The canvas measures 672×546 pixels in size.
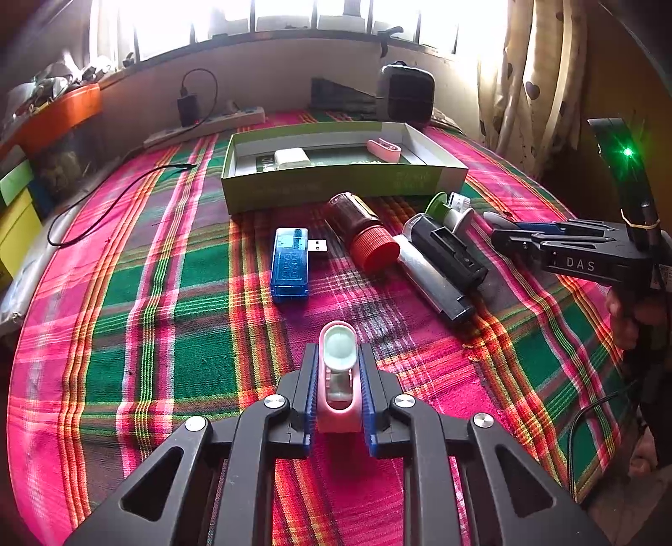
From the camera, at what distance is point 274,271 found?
14.8cm

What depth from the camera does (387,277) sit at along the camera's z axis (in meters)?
0.17

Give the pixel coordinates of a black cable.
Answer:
(117, 198)

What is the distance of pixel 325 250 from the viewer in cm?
17.3

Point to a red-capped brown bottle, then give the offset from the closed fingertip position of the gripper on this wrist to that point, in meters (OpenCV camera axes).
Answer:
[361,231], offset (0.016, -0.068, 0.025)

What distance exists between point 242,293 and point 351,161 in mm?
217

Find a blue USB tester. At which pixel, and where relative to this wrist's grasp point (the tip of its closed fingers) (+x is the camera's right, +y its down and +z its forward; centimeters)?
[290, 263], offset (-2.7, -4.8, 2.2)

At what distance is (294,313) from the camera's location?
146 mm

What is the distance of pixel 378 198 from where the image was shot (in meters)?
0.23

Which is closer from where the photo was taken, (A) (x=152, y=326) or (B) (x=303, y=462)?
(B) (x=303, y=462)

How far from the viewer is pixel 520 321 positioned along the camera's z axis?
144 mm

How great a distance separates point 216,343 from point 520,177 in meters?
0.50

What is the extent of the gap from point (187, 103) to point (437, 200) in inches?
19.65

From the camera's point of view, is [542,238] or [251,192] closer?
[542,238]

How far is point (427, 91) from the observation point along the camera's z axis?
376 mm

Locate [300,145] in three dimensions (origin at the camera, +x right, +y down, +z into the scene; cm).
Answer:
(-4.6, -18.5, 30.5)

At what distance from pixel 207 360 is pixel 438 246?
0.521 ft

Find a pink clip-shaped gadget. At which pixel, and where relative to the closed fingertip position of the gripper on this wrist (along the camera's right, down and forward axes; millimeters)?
(338, 370), offset (1, 0, -28)

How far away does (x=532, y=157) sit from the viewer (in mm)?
509

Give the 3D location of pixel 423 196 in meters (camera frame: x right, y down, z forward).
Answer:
(0.089, -0.090, 0.243)

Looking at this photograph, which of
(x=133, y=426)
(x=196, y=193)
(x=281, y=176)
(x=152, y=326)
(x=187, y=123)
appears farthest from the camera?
(x=187, y=123)
